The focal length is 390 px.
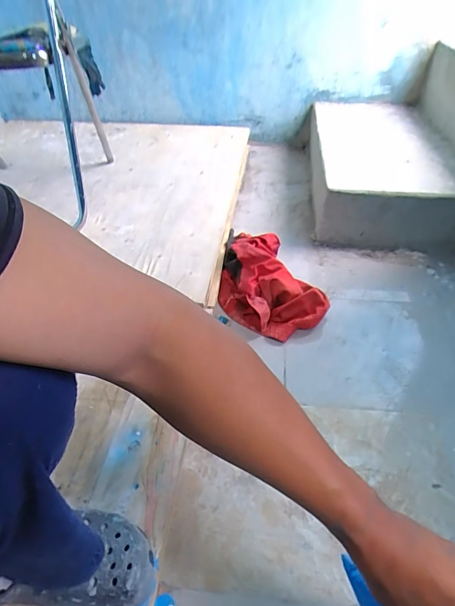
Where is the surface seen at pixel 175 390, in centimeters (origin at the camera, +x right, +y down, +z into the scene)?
(-3.7, 6.2, 27.8)

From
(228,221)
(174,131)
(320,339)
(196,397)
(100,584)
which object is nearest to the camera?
(196,397)

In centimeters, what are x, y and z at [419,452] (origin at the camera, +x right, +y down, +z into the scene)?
(35.2, 27.3, 71.2)

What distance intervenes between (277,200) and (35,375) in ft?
4.163

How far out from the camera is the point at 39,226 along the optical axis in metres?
0.232

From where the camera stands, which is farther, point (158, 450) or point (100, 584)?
point (158, 450)

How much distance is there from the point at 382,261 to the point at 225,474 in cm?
76.1

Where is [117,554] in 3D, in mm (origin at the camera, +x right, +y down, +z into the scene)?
(-139, 317, 492)

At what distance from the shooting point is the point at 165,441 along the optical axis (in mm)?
644

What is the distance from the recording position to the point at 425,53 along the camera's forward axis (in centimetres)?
132.8

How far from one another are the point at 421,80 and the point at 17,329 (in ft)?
5.613

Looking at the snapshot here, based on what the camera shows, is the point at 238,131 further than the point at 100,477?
Yes

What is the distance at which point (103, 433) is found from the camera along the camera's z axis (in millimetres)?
662

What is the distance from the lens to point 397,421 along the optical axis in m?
0.760

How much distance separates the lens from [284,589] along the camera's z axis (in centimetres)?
56.7

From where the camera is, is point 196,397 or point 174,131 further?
point 174,131

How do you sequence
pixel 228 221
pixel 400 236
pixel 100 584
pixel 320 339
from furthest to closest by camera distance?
pixel 228 221 → pixel 400 236 → pixel 320 339 → pixel 100 584

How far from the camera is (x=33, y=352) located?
208 mm

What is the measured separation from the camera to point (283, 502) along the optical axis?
656mm

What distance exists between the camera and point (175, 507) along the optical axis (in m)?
0.651

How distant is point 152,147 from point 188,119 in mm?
241

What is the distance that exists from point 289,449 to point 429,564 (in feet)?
0.443

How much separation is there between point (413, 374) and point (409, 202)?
48.6 cm
